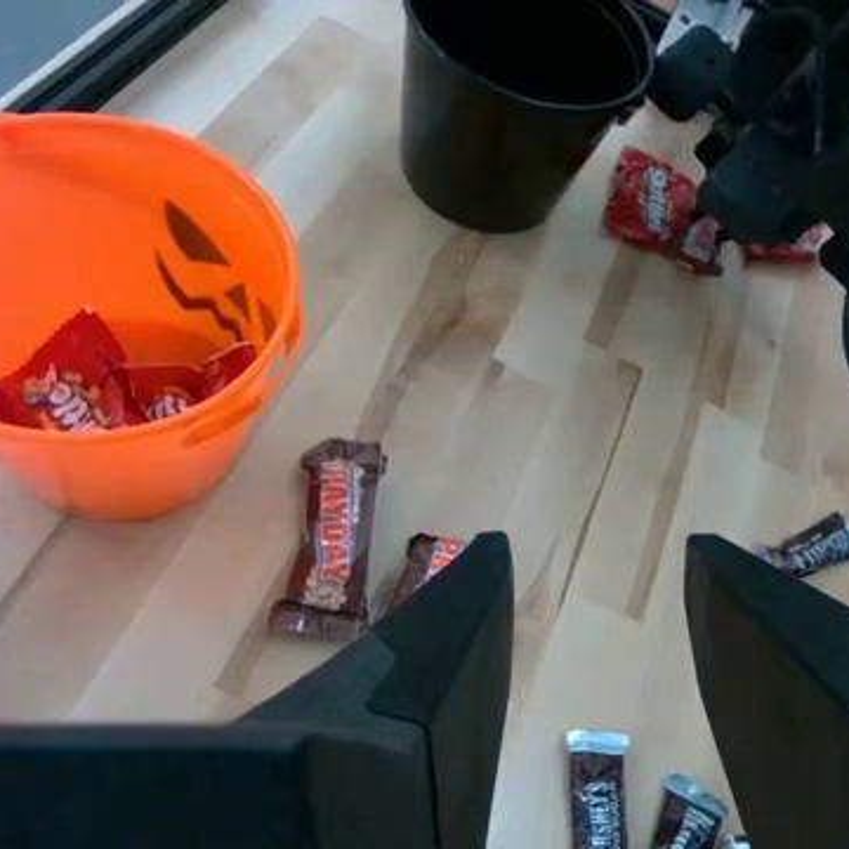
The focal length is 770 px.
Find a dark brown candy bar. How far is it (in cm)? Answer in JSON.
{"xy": [324, 604], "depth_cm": 33.7}
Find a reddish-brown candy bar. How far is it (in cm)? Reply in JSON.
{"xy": [62, 392], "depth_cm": 34.3}
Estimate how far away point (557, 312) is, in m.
0.480
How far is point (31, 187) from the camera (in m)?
0.307
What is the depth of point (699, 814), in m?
0.348
